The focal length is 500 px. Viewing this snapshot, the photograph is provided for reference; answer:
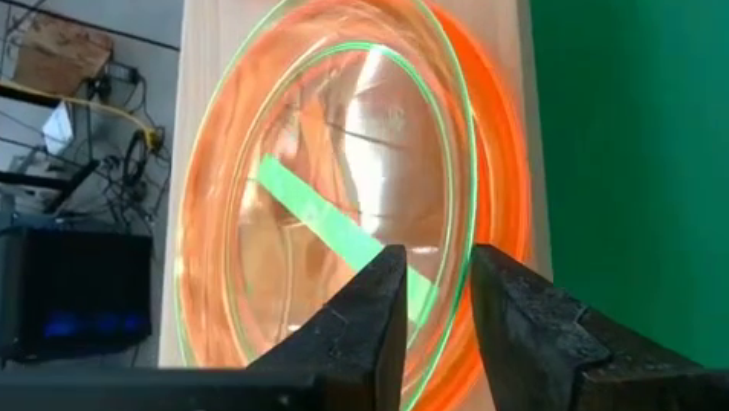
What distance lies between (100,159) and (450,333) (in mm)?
3047

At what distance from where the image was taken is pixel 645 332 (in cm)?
23.9

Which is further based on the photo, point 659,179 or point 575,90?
point 575,90

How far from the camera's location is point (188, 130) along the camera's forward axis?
0.849 ft

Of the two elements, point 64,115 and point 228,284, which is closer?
point 228,284

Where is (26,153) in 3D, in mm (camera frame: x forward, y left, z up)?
(3091, 2027, 316)

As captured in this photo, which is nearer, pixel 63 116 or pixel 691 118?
pixel 691 118

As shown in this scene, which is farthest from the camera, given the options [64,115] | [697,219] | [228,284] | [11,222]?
[64,115]

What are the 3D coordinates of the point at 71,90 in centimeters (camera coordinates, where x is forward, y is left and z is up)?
(276.1, 158.7, 62.4)

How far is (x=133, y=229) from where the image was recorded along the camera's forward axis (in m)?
2.598

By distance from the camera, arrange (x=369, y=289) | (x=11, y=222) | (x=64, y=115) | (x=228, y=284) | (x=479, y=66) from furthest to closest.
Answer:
(x=64, y=115), (x=11, y=222), (x=228, y=284), (x=479, y=66), (x=369, y=289)

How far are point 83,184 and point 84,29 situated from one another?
33.14 inches

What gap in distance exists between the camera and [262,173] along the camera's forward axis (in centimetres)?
20.1

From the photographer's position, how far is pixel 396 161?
16.2 centimetres

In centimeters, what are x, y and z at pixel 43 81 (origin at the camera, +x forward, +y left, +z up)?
(268.8, 168.7, 65.5)

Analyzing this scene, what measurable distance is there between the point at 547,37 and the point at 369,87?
0.172 metres

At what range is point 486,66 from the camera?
145 millimetres

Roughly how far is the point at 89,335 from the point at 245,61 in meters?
2.410

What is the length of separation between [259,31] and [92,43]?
303.2 centimetres

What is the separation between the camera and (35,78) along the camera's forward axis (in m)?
2.663

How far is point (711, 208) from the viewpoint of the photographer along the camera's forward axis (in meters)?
0.225

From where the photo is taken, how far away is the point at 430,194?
0.501ft
